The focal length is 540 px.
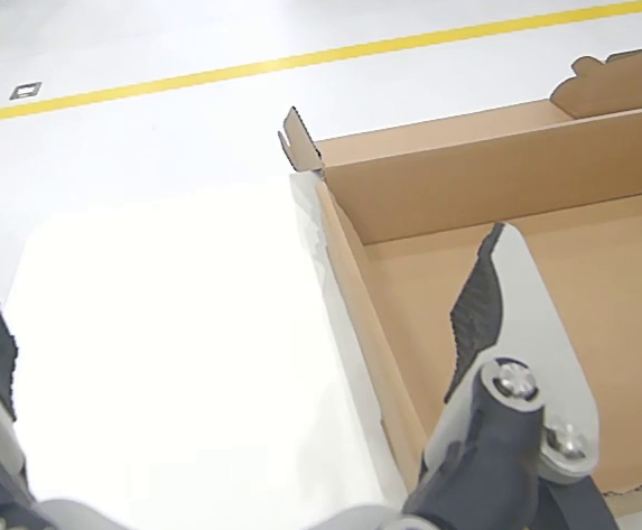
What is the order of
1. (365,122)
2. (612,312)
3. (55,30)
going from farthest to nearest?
(55,30) > (365,122) > (612,312)

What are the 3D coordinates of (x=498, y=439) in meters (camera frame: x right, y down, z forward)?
(0.024, 0.024, 0.084)

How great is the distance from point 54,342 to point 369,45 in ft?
6.479

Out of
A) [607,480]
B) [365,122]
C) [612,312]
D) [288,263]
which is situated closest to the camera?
[607,480]

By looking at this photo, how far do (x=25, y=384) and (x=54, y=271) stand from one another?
0.336 ft

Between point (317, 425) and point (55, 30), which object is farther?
point (55, 30)

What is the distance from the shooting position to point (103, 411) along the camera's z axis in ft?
1.093

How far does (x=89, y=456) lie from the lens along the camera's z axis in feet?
1.032

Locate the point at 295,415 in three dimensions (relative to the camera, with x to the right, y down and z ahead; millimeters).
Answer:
(-16, 89, 336)

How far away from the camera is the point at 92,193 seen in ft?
5.194

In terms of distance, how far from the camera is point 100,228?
442mm

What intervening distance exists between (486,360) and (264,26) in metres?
2.422

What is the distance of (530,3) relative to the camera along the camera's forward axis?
87.71 inches

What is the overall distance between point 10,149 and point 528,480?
81.53 inches

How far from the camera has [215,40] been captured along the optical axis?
219.5cm

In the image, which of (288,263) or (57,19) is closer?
(288,263)

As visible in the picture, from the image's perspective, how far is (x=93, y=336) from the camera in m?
0.371

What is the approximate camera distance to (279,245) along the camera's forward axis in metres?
0.425

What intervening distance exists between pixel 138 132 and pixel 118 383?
1601 mm

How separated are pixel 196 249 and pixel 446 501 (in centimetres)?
36.7

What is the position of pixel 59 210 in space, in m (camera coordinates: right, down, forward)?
(-0.792, -0.160, 1.525)

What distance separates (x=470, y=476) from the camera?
7.9 cm

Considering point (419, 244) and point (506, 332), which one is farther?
point (419, 244)
